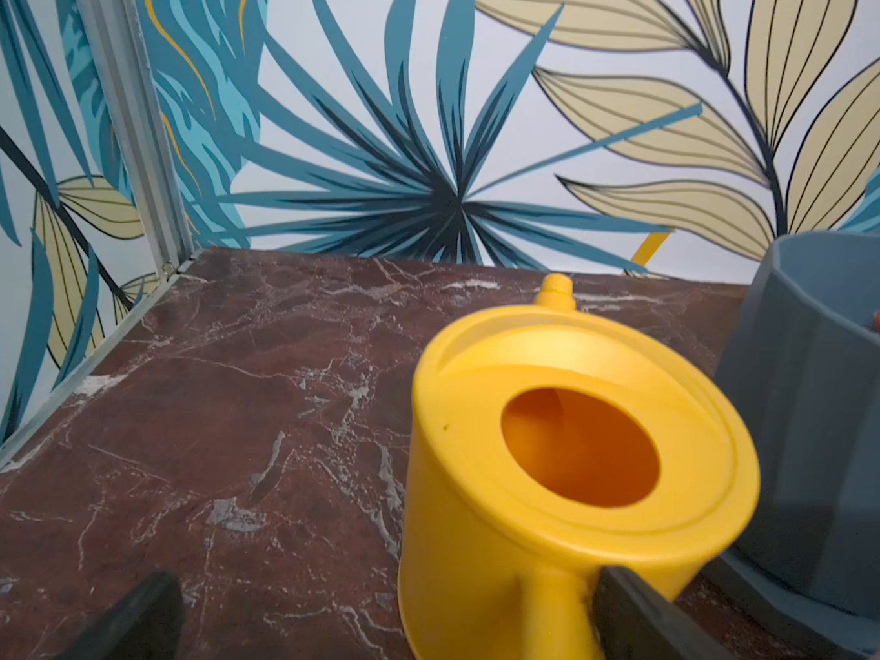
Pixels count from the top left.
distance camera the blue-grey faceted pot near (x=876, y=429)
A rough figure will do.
6in.

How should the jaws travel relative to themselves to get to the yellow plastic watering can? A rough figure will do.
1in right, then 1in up, then 0in forward.

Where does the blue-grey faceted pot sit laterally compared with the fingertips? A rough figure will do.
6in right.

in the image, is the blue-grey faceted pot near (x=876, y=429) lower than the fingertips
No.

